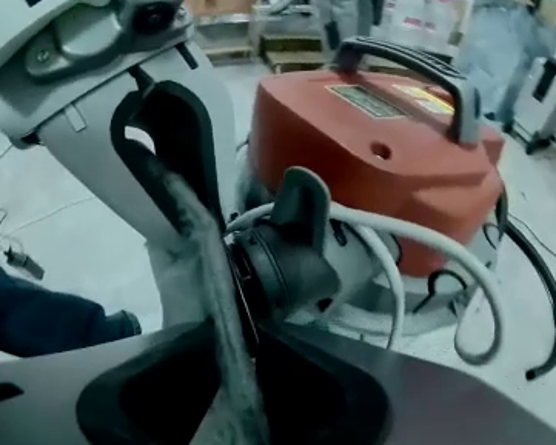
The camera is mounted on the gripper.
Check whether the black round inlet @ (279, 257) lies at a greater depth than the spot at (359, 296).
No.
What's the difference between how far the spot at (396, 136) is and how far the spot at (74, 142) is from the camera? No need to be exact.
That's about 61 millimeters.
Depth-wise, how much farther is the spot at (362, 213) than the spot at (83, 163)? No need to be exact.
39 millimeters farther.
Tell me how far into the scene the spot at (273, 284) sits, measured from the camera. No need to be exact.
116 millimeters.
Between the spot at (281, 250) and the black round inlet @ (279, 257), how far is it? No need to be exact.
Roughly 4 millimeters.
